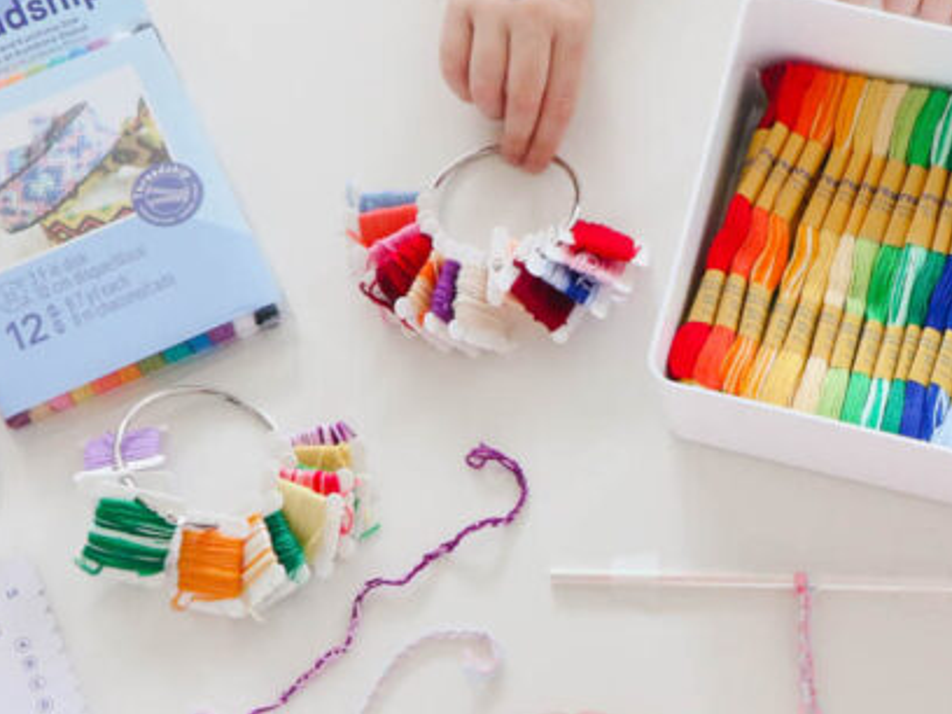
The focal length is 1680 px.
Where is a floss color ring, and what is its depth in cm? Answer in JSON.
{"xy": [488, 269], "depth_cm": 66.5}
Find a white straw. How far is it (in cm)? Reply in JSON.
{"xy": [773, 582], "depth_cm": 66.4}
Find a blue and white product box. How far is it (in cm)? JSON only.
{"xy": [64, 176], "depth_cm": 70.6}
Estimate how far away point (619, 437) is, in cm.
68.6
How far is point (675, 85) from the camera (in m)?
0.721
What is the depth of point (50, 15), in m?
0.738
